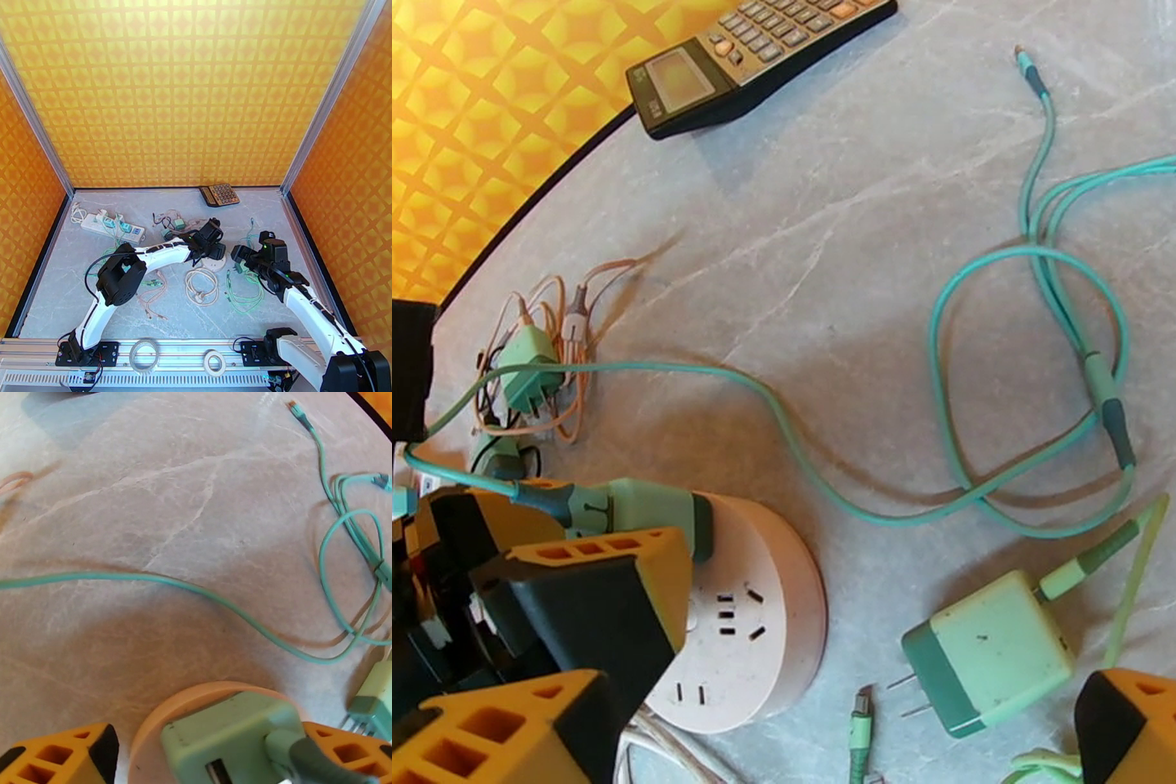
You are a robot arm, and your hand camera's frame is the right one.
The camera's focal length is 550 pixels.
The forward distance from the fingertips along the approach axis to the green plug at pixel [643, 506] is 9 cm.
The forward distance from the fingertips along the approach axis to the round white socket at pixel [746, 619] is 8 cm.
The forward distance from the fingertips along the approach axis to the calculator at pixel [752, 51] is 32 cm.
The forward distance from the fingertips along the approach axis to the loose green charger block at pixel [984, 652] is 4 cm.
